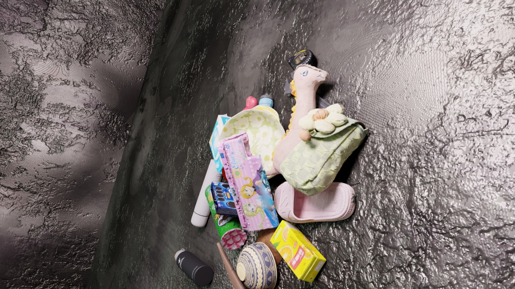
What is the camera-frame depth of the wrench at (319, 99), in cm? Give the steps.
Edge pixels: (290, 73), (330, 105)
Real size across the line of sight ≈ 12.3 cm
Size in the image = √((330 - 290)² + (105 - 73)²) = 51 px
Focal length ≈ 370 px
Depth = focal length · real size / size in the image = 370 · 12.3 / 51 = 89.2 cm
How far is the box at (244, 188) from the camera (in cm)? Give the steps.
Edge pixels: (233, 135), (263, 229)
Real size across the line of sight ≈ 23.1 cm
Size in the image = √((263 - 233)² + (229 - 135)²) = 99 px
Depth = focal length · real size / size in the image = 370 · 23.1 / 99 = 86.3 cm
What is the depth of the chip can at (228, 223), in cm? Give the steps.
Edge pixels: (206, 187), (239, 247)
Real size across the line of sight ≈ 19.6 cm
Size in the image = √((239 - 206)² + (247 - 187)²) = 68 px
Depth = focal length · real size / size in the image = 370 · 19.6 / 68 = 106.6 cm
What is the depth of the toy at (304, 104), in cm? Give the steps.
Edge pixels: (314, 66), (270, 175)
Real size across the line of sight ≈ 27.5 cm
Size in the image = √((314 - 270)² + (175 - 66)²) = 118 px
Depth = focal length · real size / size in the image = 370 · 27.5 / 118 = 86.2 cm
